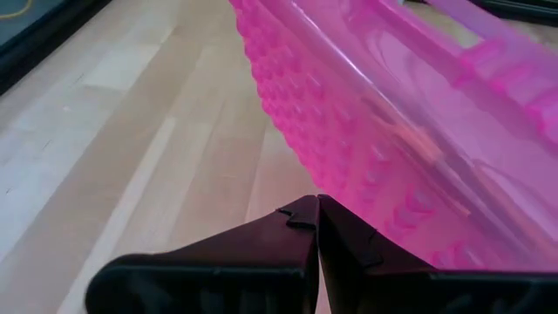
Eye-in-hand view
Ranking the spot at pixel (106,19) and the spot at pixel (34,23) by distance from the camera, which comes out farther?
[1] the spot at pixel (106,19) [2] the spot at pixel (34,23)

1

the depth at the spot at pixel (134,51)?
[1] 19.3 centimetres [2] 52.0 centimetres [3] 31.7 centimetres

3

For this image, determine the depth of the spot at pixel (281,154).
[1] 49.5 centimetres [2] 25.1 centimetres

2

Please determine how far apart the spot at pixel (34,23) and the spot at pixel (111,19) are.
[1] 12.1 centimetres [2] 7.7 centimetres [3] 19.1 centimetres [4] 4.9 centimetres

2

